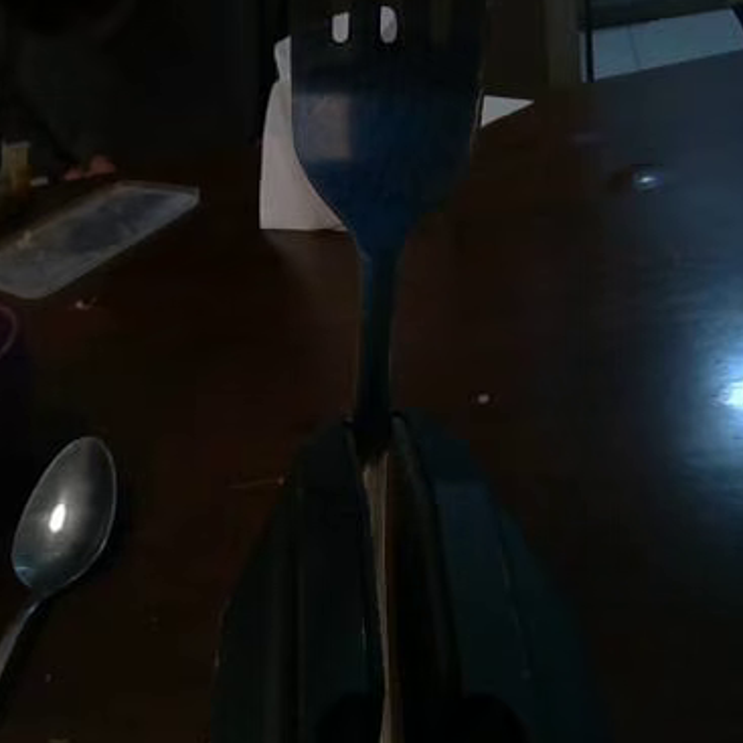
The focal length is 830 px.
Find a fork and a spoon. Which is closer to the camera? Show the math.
Fork: pixel (385, 110), depth ≈ 10.3 cm
Spoon: pixel (61, 535), depth ≈ 30.0 cm
Compare the depths: 10.3 < 30.0
Closer to the camera: fork
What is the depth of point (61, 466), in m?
0.33
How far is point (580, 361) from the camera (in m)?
0.34
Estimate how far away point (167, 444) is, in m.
0.36
